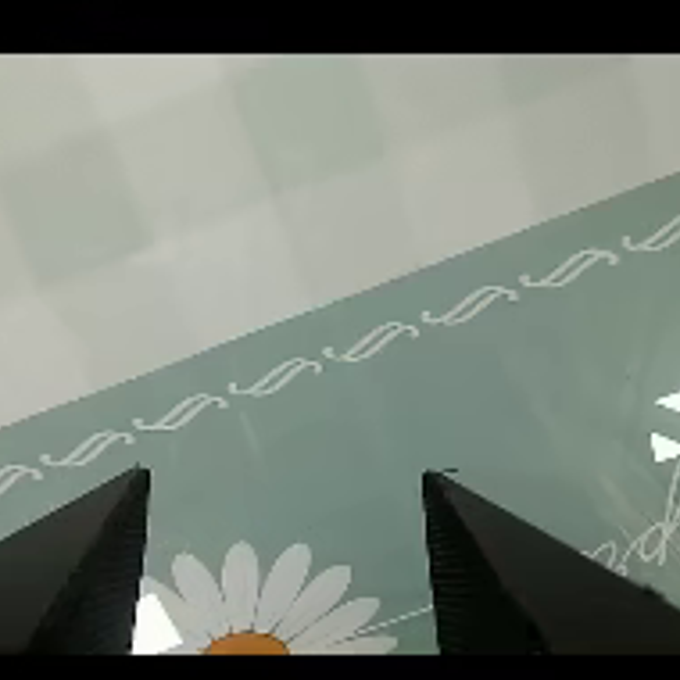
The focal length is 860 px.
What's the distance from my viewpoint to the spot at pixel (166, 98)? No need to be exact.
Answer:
Around 253 millimetres.
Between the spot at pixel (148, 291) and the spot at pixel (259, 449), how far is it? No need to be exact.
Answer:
Around 68 millimetres.
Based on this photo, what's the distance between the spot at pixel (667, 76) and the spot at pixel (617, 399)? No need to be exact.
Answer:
Around 108 millimetres.
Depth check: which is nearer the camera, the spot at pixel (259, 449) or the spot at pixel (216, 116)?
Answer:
The spot at pixel (216, 116).
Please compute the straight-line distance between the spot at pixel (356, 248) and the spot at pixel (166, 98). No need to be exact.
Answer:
Around 74 millimetres.
